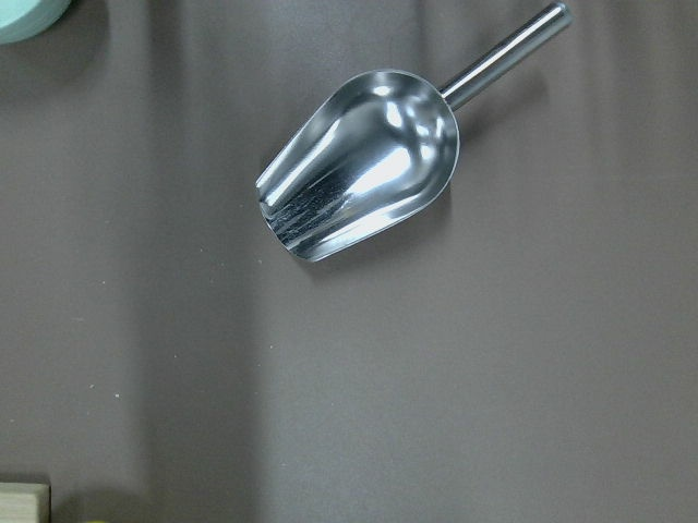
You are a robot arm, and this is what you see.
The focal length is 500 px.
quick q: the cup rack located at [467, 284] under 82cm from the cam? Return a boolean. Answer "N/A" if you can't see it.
N/A
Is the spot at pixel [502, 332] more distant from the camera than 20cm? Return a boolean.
true
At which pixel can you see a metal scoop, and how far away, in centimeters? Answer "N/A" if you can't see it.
[360, 163], 35cm
